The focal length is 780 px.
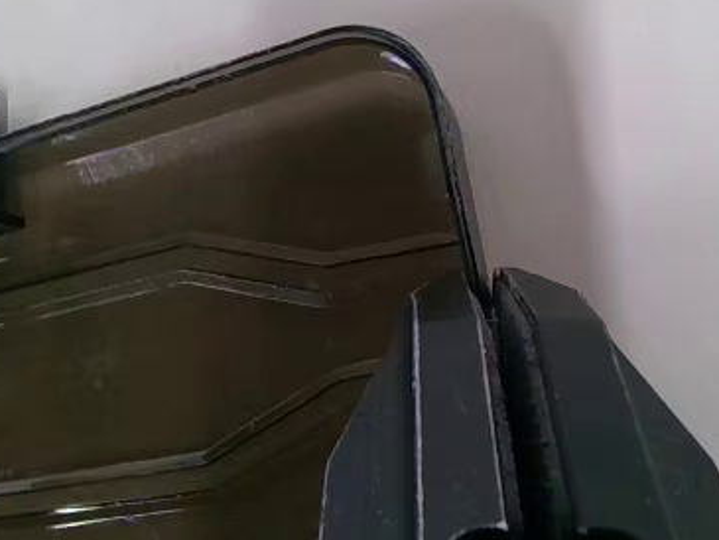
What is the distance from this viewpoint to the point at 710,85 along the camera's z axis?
0.336 feet

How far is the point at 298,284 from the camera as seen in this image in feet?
0.363

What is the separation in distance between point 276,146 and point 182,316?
1.15 inches

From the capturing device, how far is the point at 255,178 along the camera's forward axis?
11.5 cm

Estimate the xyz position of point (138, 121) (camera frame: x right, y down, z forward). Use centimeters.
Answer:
(-3.4, -2.3, 12.1)

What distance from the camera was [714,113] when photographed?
0.335 ft

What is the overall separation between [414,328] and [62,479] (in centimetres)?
7.3

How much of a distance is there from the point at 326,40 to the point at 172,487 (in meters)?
0.068

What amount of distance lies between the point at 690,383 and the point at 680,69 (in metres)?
0.042

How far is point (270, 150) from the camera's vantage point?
0.375 feet

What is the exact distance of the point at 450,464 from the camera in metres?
0.062

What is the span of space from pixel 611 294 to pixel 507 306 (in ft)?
0.088

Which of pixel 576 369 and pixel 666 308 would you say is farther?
pixel 666 308

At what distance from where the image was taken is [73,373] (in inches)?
4.89

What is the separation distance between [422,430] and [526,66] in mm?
64

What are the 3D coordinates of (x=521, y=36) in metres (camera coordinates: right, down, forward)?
(0.023, -0.034, 0.111)

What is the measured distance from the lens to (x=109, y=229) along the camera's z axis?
12.4 centimetres

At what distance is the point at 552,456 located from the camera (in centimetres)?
6.2

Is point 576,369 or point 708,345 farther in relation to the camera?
point 708,345

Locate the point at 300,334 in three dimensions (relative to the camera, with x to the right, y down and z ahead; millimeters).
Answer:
(-8, 9, 110)

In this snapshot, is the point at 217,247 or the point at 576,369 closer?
the point at 576,369
